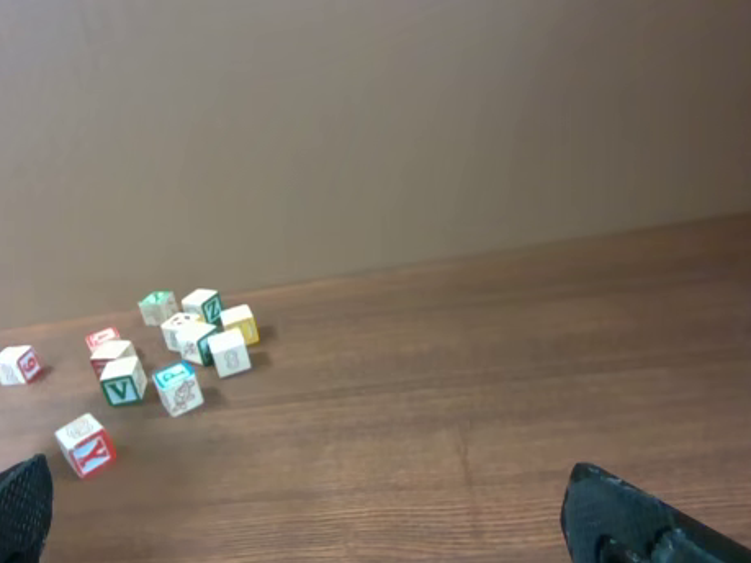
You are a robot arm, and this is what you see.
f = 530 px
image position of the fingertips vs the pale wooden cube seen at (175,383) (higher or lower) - Lower
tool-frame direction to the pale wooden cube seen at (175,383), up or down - Down
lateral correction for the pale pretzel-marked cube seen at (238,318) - Left
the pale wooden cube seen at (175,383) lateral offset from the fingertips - Left: 109 mm
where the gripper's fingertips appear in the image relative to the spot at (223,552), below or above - Above
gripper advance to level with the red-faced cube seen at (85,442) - 231 mm
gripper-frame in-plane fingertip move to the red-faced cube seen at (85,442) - Left: 162 mm, down: 187 mm
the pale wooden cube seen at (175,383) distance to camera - 432 mm
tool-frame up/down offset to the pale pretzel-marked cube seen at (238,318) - Down: 164 mm
